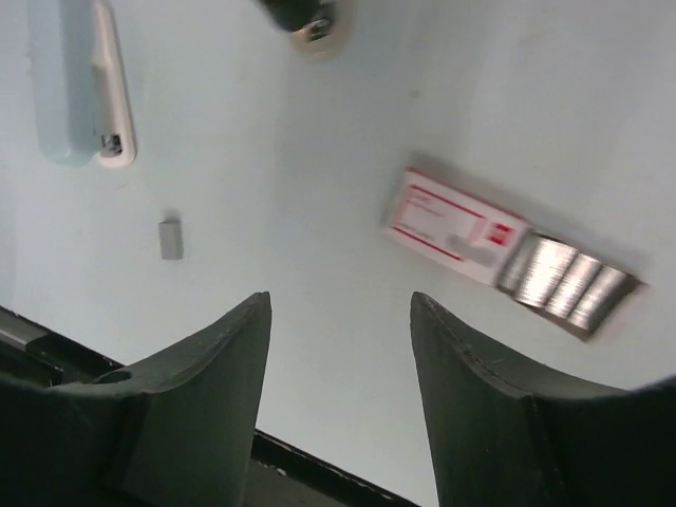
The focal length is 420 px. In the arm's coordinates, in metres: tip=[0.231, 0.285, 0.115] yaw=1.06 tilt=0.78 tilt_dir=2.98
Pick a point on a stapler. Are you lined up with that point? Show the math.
Stapler: at (79, 86)
Spot straight below the gripper: (393, 259)
Error right in the image ~ -0.184 m
Error up in the image ~ 0.102 m
Image right, in the arm's axes = (cos(yaw), sin(yaw)) = (cos(1.06), sin(1.06)) = (0.489, 0.872)
Image up, in the arm's axes = (-sin(yaw), cos(yaw)) = (-0.872, 0.489)
Move = error right * image right + error up * image up = -0.184 * (0.489, 0.872) + 0.102 * (-0.872, 0.489) = (-0.179, -0.111) m
New position = tip + move = (0.231, 0.285) + (-0.179, -0.111) = (0.052, 0.174) m
Distance to move = sqrt((-0.179)**2 + (-0.111)**2) = 0.211 m
Lined up (within 0.02 m)? 0.211 >= 0.02, so no
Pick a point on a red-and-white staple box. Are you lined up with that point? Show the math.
Red-and-white staple box: at (454, 224)
Spot straight below the gripper: (393, 259)
Error right in the image ~ 0.034 m
Error up in the image ~ 0.021 m
Image right, in the arm's axes = (cos(yaw), sin(yaw)) = (cos(1.06), sin(1.06)) = (0.489, 0.872)
Image up, in the arm's axes = (-sin(yaw), cos(yaw)) = (-0.872, 0.489)
Move = error right * image right + error up * image up = 0.034 * (0.489, 0.872) + 0.021 * (-0.872, 0.489) = (-0.002, 0.040) m
New position = tip + move = (0.231, 0.285) + (-0.002, 0.040) = (0.229, 0.325) m
Distance to move = sqrt((-0.002)**2 + 0.040**2) = 0.040 m
Lined up (within 0.02 m)? 0.040 >= 0.02, so no
